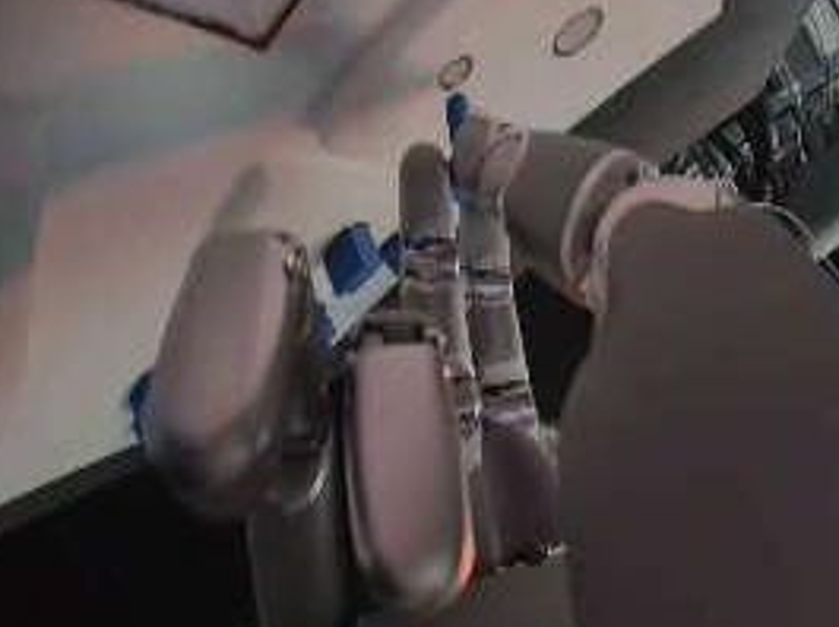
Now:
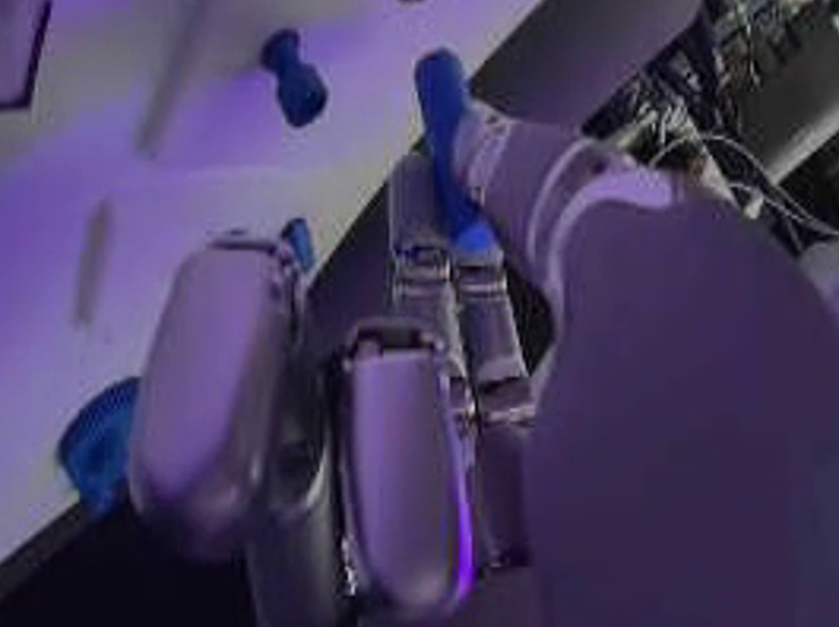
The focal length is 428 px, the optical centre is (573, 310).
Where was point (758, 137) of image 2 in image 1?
[804, 212]
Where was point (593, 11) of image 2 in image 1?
[683, 81]
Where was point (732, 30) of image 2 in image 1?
[785, 107]
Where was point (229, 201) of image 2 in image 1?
[360, 195]
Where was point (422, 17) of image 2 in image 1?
[567, 68]
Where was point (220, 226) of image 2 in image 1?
[346, 217]
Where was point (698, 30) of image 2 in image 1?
[758, 103]
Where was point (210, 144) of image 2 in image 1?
[369, 139]
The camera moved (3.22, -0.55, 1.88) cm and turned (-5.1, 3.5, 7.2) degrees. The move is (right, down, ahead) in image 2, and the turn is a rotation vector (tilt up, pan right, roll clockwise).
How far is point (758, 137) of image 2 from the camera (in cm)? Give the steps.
Same point in image 1: (804, 212)
Lens distortion: too large to triangulate
Estimated depth ≈ 138.5 cm
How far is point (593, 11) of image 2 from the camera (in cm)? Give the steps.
Same point in image 1: (683, 81)
Lens distortion: too large to triangulate
Estimated depth ≈ 28.0 cm
